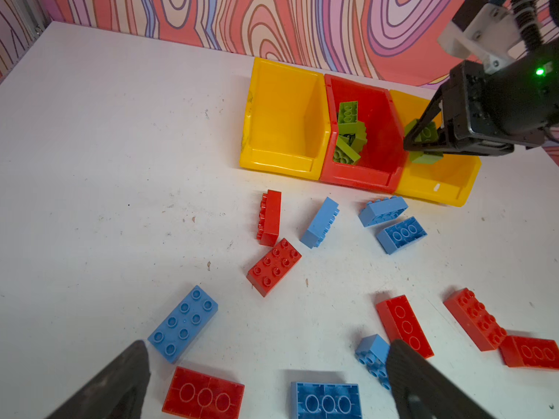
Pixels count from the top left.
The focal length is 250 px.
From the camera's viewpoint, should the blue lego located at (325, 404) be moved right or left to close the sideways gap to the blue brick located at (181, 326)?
Left.
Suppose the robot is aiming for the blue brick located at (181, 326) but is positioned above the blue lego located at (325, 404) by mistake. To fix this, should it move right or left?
Left.
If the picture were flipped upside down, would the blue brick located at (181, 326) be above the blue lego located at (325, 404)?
No.
